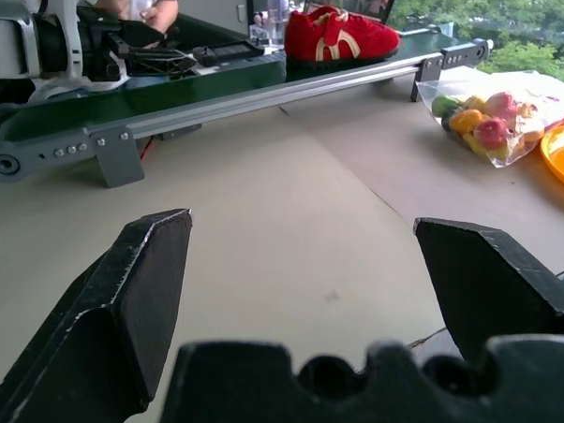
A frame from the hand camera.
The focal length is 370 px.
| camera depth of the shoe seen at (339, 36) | 498 mm. |
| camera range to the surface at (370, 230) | 357 mm. |
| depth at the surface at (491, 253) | 72 mm. |
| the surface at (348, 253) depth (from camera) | 335 mm. |
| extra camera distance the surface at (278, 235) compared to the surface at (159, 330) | 281 mm. |
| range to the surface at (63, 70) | 362 mm. |
